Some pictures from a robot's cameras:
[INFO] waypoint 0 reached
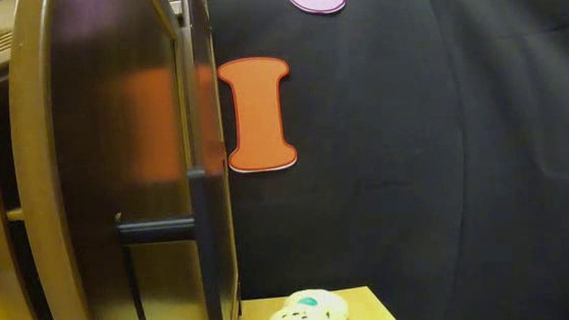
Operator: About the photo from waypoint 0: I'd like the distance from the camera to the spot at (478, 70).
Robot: It's about 918 mm away.
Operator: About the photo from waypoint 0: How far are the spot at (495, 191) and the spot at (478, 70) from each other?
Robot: roughly 436 mm
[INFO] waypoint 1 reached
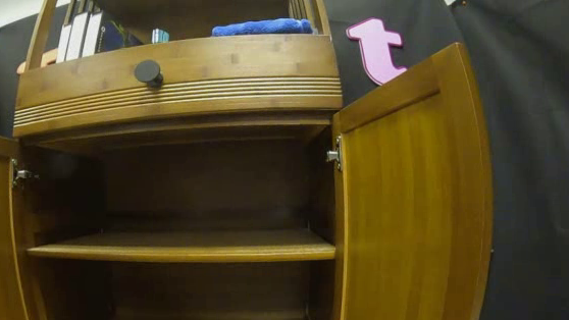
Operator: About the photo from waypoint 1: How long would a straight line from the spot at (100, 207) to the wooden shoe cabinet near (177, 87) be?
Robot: Around 554 mm.
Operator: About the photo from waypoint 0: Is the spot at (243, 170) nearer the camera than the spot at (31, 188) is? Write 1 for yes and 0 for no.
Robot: 0
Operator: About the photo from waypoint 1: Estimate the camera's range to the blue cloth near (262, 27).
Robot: Its depth is about 603 mm.
